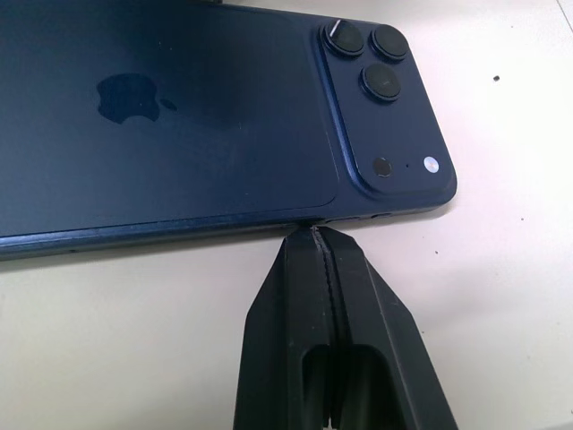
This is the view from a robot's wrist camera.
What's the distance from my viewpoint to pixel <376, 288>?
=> around 6.9 centimetres
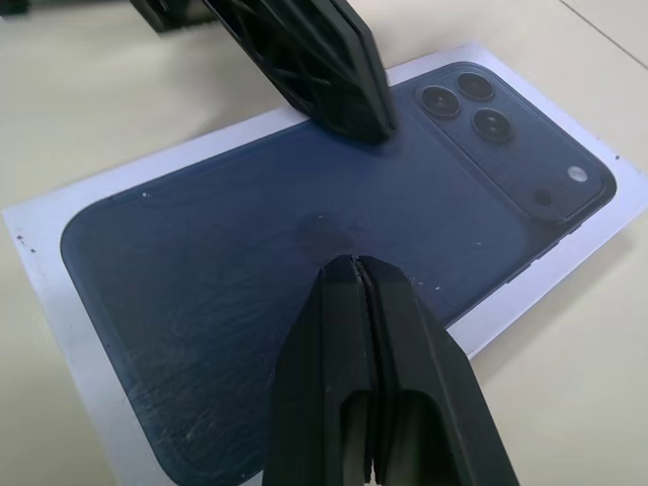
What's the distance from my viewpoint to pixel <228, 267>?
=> around 9.9 centimetres
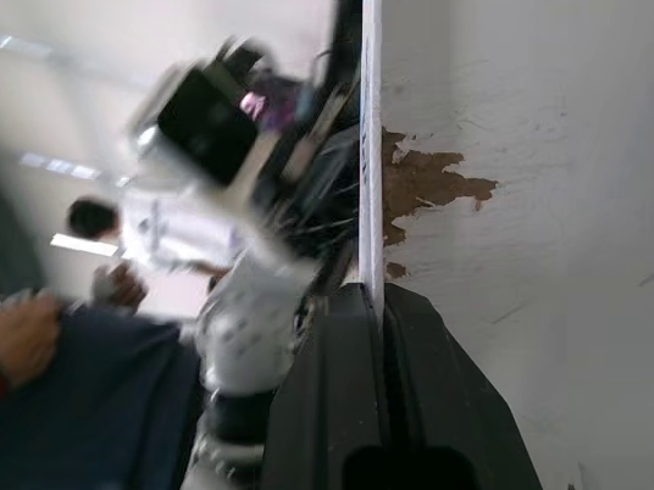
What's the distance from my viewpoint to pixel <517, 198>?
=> around 12.4 centimetres
